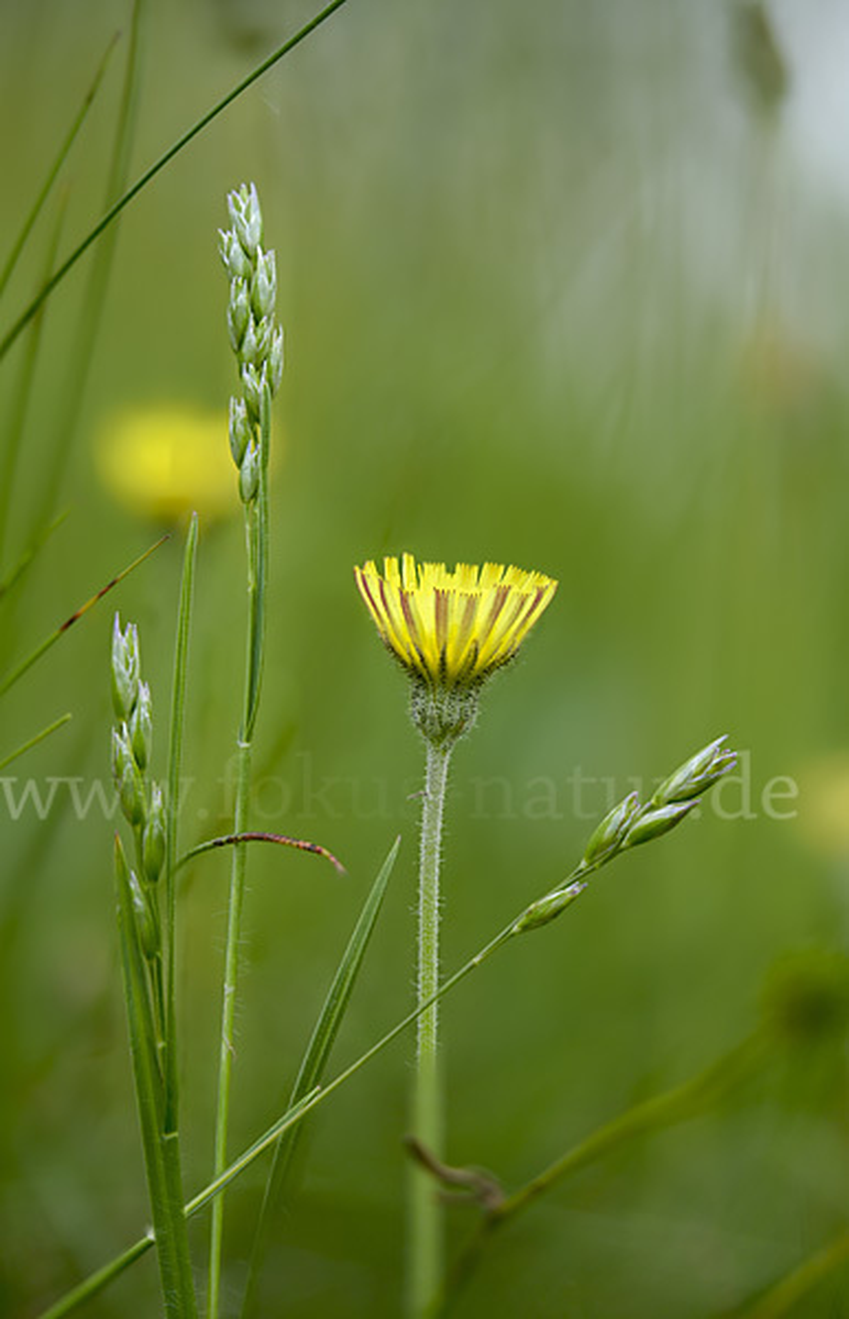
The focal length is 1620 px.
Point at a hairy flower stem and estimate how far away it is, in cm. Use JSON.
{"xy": [427, 1047], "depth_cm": 17.1}
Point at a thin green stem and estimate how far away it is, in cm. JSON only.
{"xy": [240, 862], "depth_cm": 17.2}
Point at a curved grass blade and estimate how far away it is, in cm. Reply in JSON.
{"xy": [174, 821], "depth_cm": 16.9}
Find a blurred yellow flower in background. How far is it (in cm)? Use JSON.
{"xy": [168, 462], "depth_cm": 27.8}
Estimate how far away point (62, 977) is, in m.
0.244
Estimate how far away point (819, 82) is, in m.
0.282
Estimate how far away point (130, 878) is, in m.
0.158
